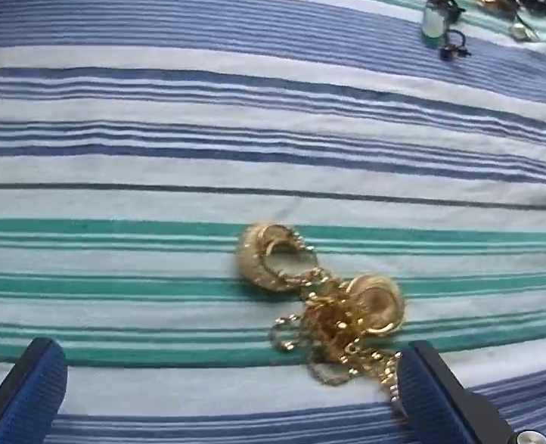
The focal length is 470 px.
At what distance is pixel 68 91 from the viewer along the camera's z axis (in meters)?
0.16

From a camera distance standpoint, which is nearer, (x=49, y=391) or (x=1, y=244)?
(x=49, y=391)

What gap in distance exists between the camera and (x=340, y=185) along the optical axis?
0.565ft

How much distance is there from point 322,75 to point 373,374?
128 millimetres

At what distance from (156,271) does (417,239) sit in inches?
3.72

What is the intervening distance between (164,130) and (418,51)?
14.6cm

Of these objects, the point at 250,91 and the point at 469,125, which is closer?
the point at 250,91

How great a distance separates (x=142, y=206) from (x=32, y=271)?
1.65 inches

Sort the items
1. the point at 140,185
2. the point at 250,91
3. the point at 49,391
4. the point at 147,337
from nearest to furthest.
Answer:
the point at 49,391 < the point at 147,337 < the point at 140,185 < the point at 250,91

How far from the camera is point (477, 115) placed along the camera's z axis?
0.708ft

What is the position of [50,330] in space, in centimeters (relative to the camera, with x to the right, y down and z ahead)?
(-6.4, 3.2, 12.2)

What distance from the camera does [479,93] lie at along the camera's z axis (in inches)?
8.86

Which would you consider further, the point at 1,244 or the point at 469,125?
the point at 469,125

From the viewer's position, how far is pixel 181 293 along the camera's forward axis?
13.8 centimetres

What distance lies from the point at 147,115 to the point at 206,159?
0.03m

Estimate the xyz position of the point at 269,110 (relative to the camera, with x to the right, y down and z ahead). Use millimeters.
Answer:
(-1, -44, 182)

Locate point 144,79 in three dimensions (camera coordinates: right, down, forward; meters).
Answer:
(-0.051, -0.057, 0.176)

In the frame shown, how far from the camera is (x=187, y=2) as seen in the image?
0.678 feet

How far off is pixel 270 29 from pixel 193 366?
6.20 inches

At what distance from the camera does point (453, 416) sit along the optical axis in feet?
0.28

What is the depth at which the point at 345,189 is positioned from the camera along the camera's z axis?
0.564 feet

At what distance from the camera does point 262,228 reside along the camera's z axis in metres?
0.15

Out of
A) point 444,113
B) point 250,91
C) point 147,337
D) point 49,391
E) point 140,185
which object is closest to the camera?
point 49,391
